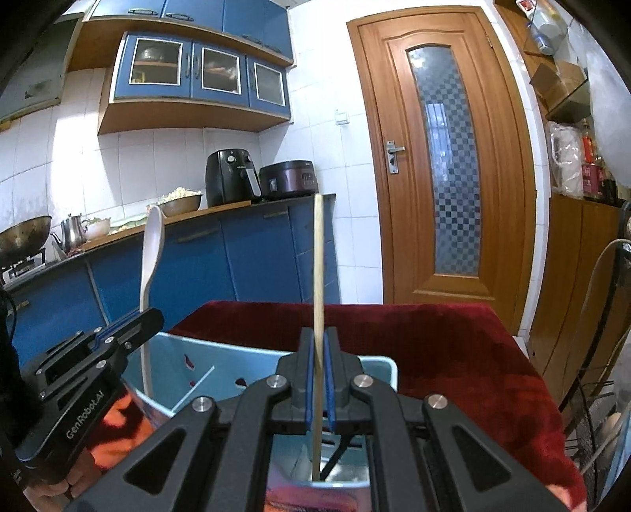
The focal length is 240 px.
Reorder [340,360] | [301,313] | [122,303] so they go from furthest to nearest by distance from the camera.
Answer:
[122,303], [301,313], [340,360]

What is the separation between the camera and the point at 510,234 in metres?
0.903

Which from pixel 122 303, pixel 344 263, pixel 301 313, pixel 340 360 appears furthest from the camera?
pixel 344 263

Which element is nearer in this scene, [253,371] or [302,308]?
[253,371]

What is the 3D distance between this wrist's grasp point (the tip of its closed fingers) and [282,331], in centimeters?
24.7

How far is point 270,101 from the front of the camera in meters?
1.128

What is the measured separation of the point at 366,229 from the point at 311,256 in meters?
0.363

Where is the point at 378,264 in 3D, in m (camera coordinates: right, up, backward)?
(0.360, 0.053, -1.381)

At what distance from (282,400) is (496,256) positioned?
130.5 centimetres

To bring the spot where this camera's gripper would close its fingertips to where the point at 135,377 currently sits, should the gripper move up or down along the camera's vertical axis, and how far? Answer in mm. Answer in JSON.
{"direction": "down", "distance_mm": 48}

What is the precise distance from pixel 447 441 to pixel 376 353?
0.811 ft

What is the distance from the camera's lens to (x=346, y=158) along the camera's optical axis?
1247 mm

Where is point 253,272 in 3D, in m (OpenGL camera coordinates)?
(-0.244, 0.005, -0.928)

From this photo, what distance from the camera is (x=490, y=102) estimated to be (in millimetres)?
718

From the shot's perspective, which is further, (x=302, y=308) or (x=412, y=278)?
(x=412, y=278)

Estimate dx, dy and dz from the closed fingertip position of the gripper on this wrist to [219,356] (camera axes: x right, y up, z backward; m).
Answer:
(-0.070, -0.023, -0.026)

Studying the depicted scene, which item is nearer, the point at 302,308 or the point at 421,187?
the point at 302,308

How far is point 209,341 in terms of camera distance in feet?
1.161

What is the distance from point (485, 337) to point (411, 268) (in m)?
1.059

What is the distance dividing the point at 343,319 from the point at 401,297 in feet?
3.550

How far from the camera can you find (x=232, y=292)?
2.766 ft

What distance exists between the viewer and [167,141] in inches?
37.38

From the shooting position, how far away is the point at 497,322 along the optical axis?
0.282 m

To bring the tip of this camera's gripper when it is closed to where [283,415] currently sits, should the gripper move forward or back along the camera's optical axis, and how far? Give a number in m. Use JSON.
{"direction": "back", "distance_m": 0.064}

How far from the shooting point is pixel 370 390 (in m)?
0.071

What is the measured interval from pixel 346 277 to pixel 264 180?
0.763m

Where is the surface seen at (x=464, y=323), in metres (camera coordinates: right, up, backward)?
(0.216, -0.073, -0.300)
